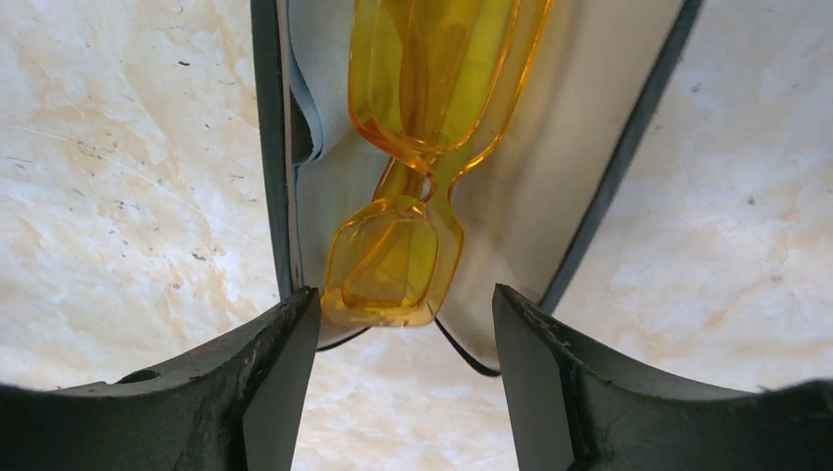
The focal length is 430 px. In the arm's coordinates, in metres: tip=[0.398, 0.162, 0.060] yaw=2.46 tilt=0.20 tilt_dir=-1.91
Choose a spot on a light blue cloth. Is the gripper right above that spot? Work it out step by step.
Light blue cloth: pixel (318, 69)
Going straight down, the gripper lands at: (408, 275)
Error right in the picture ≈ -0.024 m
Error up in the picture ≈ 0.073 m
Picture right, in the arm's axes = (cos(yaw), sin(yaw)) = (cos(2.46), sin(2.46)) = (-0.777, 0.630)
Picture up, in the arm's axes = (-sin(yaw), cos(yaw)) = (-0.630, -0.777)
Move = error right × picture right + error up × picture up = -0.024 × (-0.777, 0.630) + 0.073 × (-0.630, -0.777) = (-0.027, -0.072) m
Goal = tip + move = (0.398, 0.162) + (-0.027, -0.072) = (0.371, 0.090) m
Distance to move = √((-0.027)² + (-0.072)²) = 0.077 m
Lined up (within 0.02 m)? 0.077 ≥ 0.02, so no
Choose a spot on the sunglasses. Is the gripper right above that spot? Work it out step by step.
Sunglasses: pixel (432, 157)
Going straight down, the gripper lands at: (408, 275)
Error right in the picture ≈ 0.006 m
Error up in the picture ≈ 0.041 m
Picture right, in the arm's axes = (cos(yaw), sin(yaw)) = (cos(2.46), sin(2.46)) = (-0.777, 0.630)
Picture up, in the arm's axes = (-sin(yaw), cos(yaw)) = (-0.630, -0.777)
Move = error right × picture right + error up × picture up = 0.006 × (-0.777, 0.630) + 0.041 × (-0.630, -0.777) = (-0.030, -0.028) m
Goal = tip + move = (0.398, 0.162) + (-0.030, -0.028) = (0.368, 0.134) m
Distance to move = √((-0.030)² + (-0.028)²) = 0.041 m
Lined up (within 0.02 m)? 0.041 ≥ 0.02, so no
